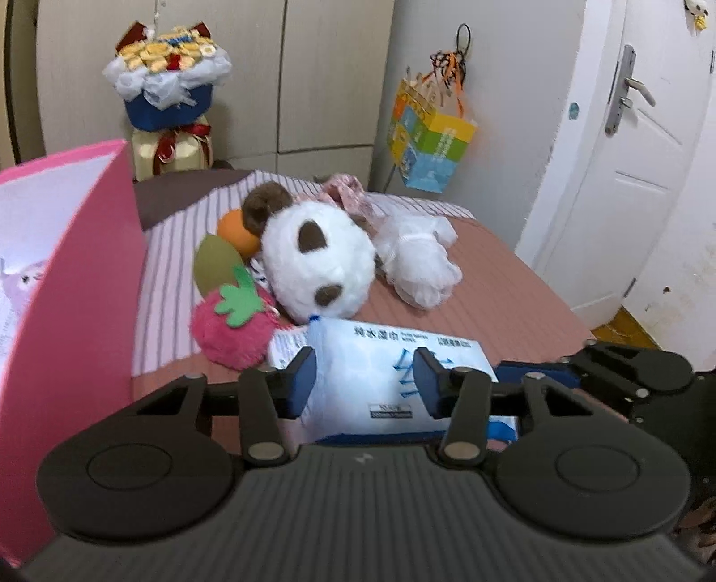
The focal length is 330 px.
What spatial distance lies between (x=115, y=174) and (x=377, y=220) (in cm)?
20.8

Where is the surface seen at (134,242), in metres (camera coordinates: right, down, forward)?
(-0.188, -0.028, 0.231)

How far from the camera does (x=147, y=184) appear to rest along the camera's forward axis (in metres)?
0.387

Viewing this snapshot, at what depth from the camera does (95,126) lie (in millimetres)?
597

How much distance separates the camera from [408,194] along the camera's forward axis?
3.378 ft

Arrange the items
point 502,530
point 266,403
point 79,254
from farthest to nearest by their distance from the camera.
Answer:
point 79,254, point 266,403, point 502,530

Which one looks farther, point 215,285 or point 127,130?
point 127,130

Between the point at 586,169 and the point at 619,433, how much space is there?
0.732 m

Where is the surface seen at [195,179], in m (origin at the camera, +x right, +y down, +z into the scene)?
(-0.236, -0.138, 0.422)

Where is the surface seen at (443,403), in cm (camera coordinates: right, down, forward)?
(2.7, 4.1, 10.2)

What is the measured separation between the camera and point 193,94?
52.7 centimetres

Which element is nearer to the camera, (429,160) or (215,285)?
(215,285)

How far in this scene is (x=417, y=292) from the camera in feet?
0.801

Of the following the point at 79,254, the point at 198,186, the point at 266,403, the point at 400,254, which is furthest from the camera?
the point at 198,186

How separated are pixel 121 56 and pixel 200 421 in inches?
28.38

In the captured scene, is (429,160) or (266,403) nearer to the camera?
(266,403)

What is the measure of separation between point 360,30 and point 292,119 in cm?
35.2

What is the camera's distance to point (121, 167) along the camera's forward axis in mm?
194

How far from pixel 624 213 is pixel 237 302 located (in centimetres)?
103.5

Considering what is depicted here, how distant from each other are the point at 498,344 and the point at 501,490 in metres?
0.215

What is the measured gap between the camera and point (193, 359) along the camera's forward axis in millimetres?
194

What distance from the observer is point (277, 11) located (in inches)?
26.20

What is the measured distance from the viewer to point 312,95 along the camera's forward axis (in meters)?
0.883
